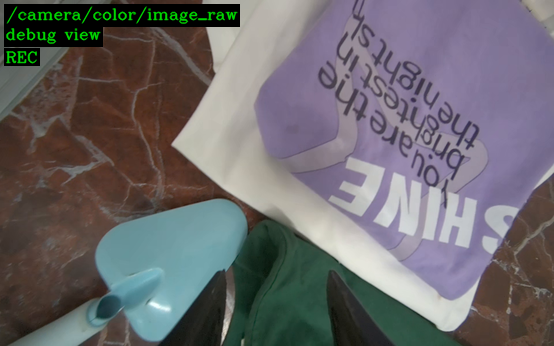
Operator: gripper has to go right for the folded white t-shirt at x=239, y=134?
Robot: No
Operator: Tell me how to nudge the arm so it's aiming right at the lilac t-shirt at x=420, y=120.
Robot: 3.7 in to the right; 2.4 in up
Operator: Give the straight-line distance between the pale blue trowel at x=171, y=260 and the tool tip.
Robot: About 2.8 in
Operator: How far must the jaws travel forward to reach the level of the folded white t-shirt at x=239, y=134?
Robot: About 2.2 in
